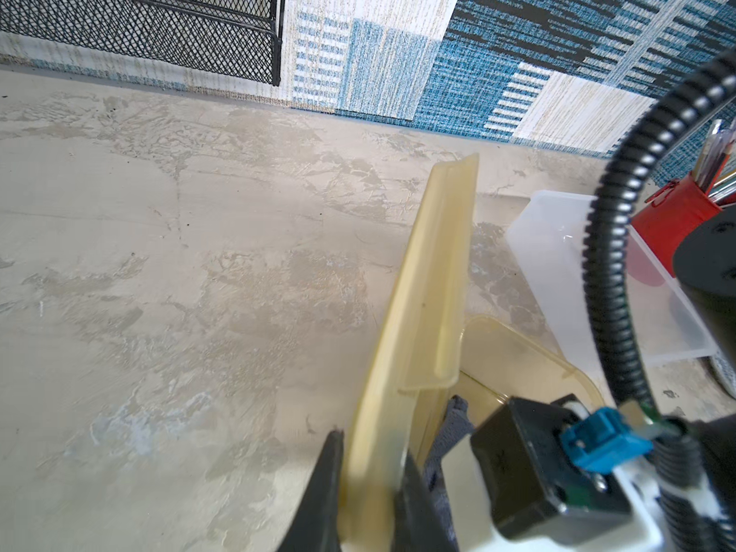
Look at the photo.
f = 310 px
Q1. Which sits in front relative to the camera, the surface at 562,534 or the surface at 106,406? Reply in plain English.
A1. Of the surface at 562,534 and the surface at 106,406, nearest the camera position is the surface at 562,534.

Q2. Roughly how much farther back than the surface at 106,165 is the surface at 308,106? (Unit: millimetres) Reply in plain English.
A2. The distance from the camera to the surface at 308,106 exceeds that to the surface at 106,165 by 161 mm.

Q3. Hey, which is nearer the camera, the surface at 255,464 or the surface at 583,88? Reply in plain English.
A3. Looking at the surface at 255,464 and the surface at 583,88, the camera sits closer to the surface at 255,464.

